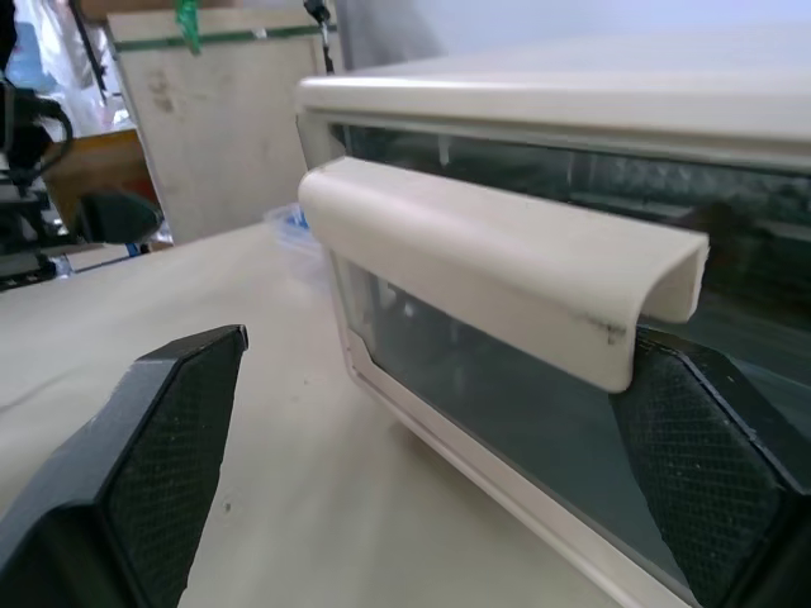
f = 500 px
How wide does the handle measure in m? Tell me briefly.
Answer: The handle is roughly 0.035 meters across.
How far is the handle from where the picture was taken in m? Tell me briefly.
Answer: The handle is at a depth of 0.101 meters.
